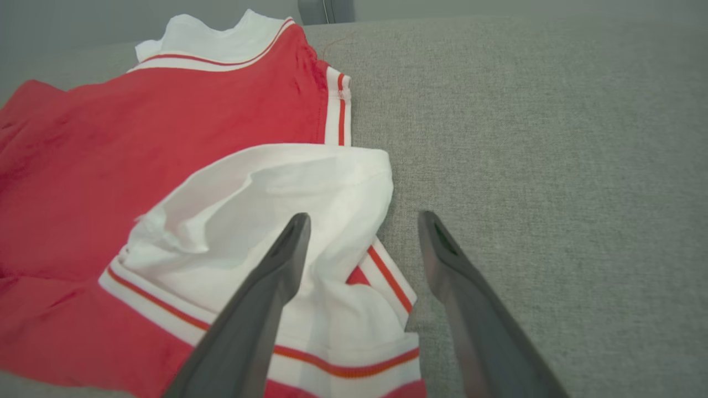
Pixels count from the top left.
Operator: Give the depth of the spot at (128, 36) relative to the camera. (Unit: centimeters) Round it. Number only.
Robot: 55
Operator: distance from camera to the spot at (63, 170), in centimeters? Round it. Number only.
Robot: 19
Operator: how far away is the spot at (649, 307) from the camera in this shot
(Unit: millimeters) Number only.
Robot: 118
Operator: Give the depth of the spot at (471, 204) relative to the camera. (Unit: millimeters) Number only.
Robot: 145
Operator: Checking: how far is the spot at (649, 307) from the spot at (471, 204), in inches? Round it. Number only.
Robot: 4
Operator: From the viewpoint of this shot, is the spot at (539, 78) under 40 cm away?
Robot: Yes.
